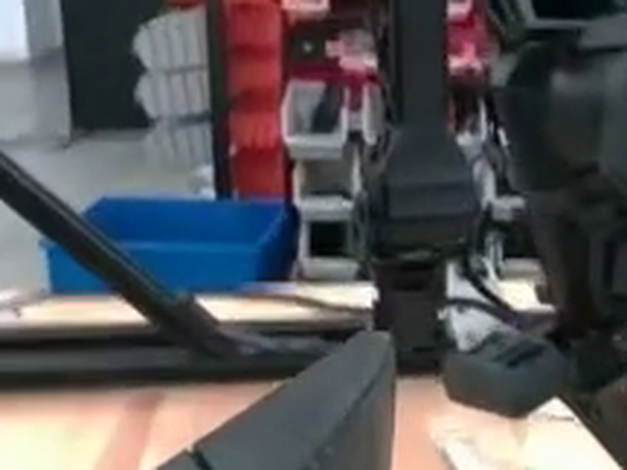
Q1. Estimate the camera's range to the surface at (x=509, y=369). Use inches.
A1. It's roughly 15.6 inches from the lens.

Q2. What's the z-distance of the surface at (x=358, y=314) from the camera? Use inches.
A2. Roughly 29.2 inches from the viewpoint.

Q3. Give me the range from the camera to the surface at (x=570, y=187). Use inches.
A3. That's 15.8 inches.

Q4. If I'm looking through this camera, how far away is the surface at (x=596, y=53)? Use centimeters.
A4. Depth: 35.1 centimeters.

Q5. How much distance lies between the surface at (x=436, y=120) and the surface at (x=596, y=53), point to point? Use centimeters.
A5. I get 27.9 centimeters.

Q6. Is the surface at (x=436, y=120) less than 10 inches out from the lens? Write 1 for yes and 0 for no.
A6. 0

